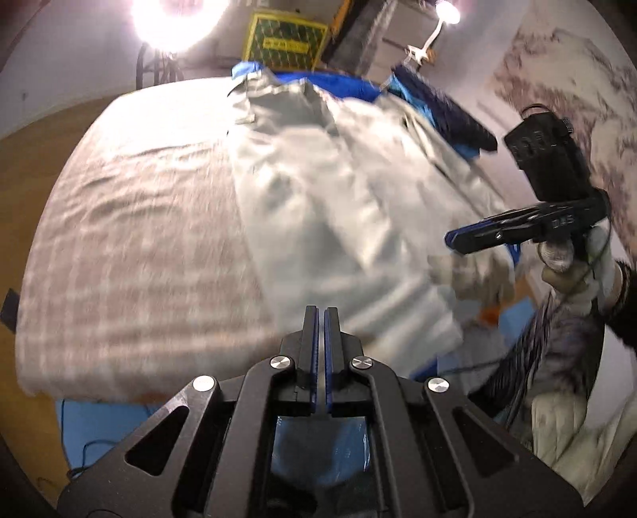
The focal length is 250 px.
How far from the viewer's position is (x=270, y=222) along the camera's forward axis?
0.25 meters

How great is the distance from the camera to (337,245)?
0.25m

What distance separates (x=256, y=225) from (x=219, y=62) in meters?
1.12

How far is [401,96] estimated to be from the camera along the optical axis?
1.960ft

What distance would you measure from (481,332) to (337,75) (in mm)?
920

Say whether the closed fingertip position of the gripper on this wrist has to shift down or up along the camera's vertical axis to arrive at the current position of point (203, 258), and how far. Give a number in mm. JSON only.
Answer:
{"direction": "up", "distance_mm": 31}

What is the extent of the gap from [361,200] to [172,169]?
0.799 feet

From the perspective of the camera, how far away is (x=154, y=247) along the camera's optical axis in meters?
0.20

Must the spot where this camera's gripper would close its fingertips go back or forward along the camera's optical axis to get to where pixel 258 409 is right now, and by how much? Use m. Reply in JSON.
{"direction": "back", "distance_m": 0.073}

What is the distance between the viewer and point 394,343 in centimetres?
20.0

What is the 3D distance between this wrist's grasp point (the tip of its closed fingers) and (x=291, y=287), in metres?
0.09

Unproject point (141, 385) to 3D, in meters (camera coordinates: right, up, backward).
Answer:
(-0.141, -0.104, -0.136)

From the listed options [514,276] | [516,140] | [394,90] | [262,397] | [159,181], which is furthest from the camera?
[394,90]

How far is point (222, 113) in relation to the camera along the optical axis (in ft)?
1.20

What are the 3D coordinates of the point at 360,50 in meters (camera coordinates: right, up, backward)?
(0.174, 0.868, -0.764)

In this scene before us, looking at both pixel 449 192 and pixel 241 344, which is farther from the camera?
pixel 449 192

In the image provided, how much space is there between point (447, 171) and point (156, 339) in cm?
52.8

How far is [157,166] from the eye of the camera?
0.26 metres

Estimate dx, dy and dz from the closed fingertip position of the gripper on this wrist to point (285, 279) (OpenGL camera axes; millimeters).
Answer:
(-30, 12, -89)

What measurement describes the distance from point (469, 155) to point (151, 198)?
778mm

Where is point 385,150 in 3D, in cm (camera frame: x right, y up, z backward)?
(12.0, 19.2, -41.1)

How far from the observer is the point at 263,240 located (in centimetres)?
23.6

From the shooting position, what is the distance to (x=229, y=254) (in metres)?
0.22

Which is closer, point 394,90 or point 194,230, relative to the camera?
point 194,230

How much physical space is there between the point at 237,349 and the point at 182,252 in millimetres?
103

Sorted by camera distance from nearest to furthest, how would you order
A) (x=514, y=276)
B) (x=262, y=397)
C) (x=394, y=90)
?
(x=262, y=397) → (x=514, y=276) → (x=394, y=90)

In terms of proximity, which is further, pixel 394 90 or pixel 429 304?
pixel 394 90
